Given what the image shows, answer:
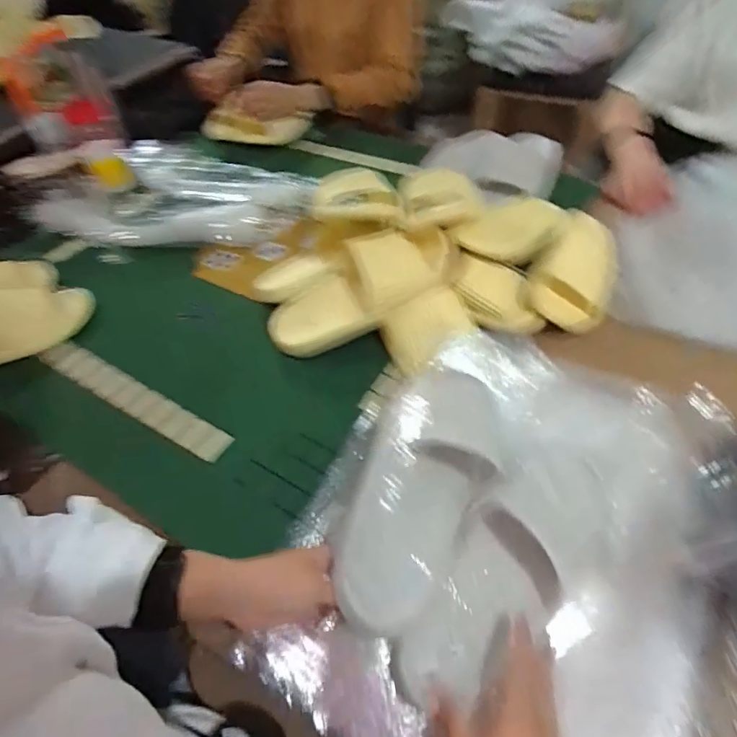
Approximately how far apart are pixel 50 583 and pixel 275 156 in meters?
0.878

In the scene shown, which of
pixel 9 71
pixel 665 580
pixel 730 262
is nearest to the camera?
pixel 665 580

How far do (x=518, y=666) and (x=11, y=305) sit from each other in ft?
2.399

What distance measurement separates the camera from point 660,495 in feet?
1.541

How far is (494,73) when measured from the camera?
174.0 cm

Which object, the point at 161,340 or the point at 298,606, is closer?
the point at 298,606

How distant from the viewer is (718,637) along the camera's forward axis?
1.313ft

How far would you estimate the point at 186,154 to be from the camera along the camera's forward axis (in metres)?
0.927

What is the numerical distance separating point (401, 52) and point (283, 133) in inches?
14.79

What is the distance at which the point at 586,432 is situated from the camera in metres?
0.519

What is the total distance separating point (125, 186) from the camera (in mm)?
910

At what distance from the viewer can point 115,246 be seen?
0.823 metres

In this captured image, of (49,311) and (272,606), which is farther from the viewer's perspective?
(49,311)

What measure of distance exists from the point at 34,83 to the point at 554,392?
1.096 metres

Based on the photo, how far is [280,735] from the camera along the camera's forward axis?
40.3cm

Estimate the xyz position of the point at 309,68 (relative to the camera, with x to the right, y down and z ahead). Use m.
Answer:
(-0.151, -0.763, 1.245)

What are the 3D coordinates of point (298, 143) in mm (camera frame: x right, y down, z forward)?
(-147, -477, 1036)

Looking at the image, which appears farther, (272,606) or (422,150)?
(422,150)

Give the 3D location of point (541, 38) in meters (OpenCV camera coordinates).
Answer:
(0.564, -1.078, 1.601)

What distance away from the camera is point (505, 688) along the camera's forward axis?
0.369 m

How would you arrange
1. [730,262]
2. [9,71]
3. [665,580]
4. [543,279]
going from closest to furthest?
[665,580] < [543,279] < [730,262] < [9,71]

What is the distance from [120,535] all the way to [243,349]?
33.5 centimetres

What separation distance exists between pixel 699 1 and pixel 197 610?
122.1 centimetres
